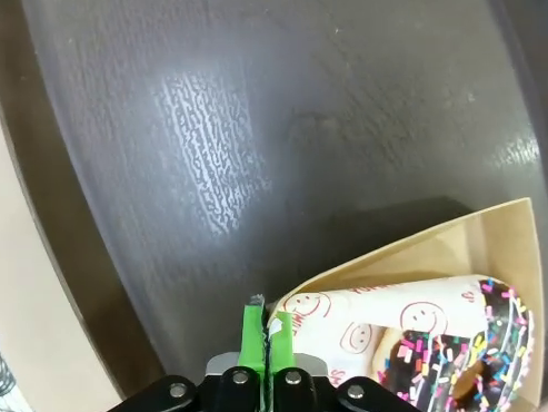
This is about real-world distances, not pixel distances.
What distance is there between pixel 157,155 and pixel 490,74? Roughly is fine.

About 37 cm.

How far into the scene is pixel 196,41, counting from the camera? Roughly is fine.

About 37 cm.

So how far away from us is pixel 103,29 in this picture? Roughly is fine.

About 37 cm.

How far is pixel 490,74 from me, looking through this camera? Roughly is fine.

About 39 cm.

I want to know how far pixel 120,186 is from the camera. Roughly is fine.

About 39 cm.

